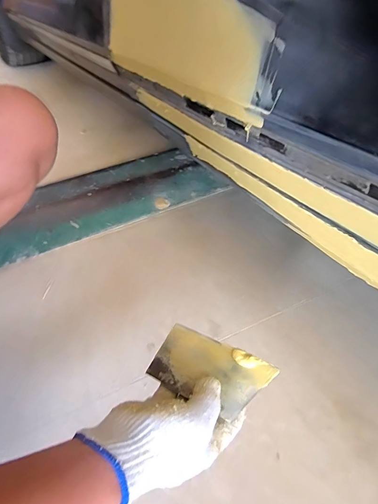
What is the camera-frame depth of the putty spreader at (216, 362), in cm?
37.3
